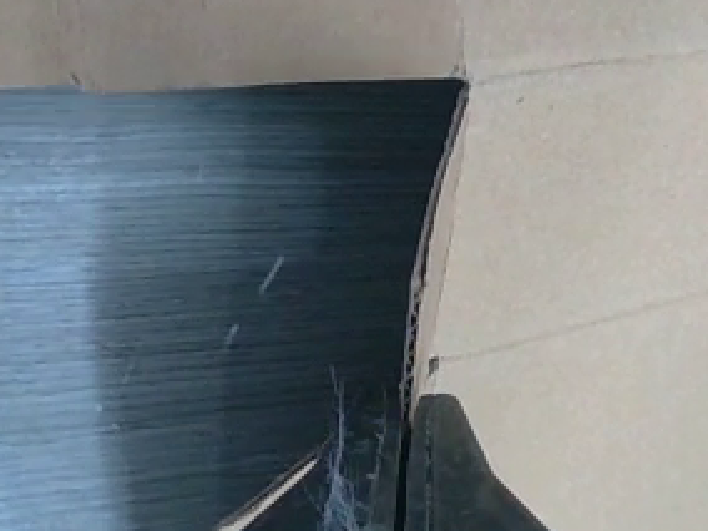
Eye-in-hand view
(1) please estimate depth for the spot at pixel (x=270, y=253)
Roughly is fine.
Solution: 23 cm
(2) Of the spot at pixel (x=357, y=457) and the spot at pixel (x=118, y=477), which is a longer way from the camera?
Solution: the spot at pixel (x=118, y=477)
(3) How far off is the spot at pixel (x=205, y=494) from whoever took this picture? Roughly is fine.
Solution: 25 cm
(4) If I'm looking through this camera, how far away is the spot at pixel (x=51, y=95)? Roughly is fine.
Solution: 20 cm
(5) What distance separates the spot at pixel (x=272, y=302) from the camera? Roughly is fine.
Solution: 24 cm
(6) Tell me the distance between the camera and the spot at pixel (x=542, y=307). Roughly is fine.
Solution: 23 cm
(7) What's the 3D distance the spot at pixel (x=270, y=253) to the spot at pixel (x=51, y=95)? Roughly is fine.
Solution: 6 cm
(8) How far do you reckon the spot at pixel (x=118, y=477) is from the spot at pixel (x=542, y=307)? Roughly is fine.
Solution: 11 cm
